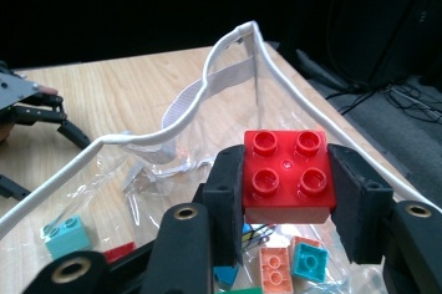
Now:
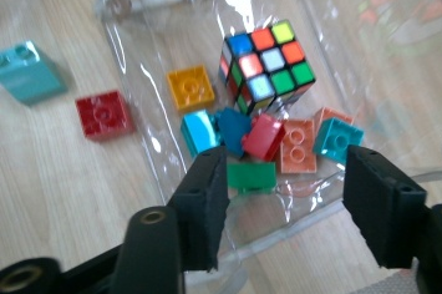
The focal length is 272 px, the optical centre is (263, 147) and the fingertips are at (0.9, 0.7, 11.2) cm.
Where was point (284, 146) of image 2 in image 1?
[264, 271]
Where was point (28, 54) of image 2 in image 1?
[72, 223]
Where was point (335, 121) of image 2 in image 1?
[302, 245]
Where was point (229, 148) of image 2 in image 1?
[221, 280]
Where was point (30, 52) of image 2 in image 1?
[74, 222]
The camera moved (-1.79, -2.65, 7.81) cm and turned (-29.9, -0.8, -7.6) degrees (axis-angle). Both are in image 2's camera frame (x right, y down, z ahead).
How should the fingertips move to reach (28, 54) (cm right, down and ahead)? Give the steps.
Match in image 1: (72, 223)
Lens distortion: small
Corrected for the turn = (72, 223) rotated by (29.9, 0.8, 7.6) degrees = (76, 52)
Disparity in x = 76 − 28 = 48 px
Pixels from centre = 76 − 263 = -187 px
Depth = (focal length × move right − pixels from centre × move ahead) / disparity = (272 × (-1.79) − (-187) × 7.81) / 48 = (-486.88 − (-1460.47)) / 48 = 973.59 / 48 = 20.3 cm
Right of the camera ≈ -17.8 cm
Down from the camera ≈ -7.0 cm
From the fingertips = (right, down, depth) − fingertips = (-17.8, -7.0, 20.3) − (0.9, 0.7, 11.2) = (-18.7, -7.7, 9.1) cm
Between the fingers? no
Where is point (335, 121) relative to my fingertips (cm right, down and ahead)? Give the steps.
Match in image 1: (302, 245)
Lens distortion: small
Corrected for the turn = (302, 245) rotated by (29.9, 0.8, 7.6) degrees = (301, 103)
Disparity in x = 301 − 335 = -34 px
Pixels from centre = 301 − 263 = 38 px
Depth = (focal length × move right − pixels from centre × move ahead) / disparity = (272 × (-1.79) − 38 × 7.81) / (-34) = (-486.88 − 296.78) / (-34) = -783.66 / (-34) = 23.0 cm
Right of the camera = (x − centre x) × depth / focal length = (335 − 263) × 23.0 / 272 = 6.1 cm
Down from the camera = (y − centre y) × depth / focal length = (121 − 147) × 23.0 / 272 = -2.2 cm
From the fingertips = (right, down, depth) − fingertips = (6.1, -2.2, 23.0) − (0.9, 0.7, 11.2) = (5.2, -2.9, 11.8) cm
Between the fingers? no
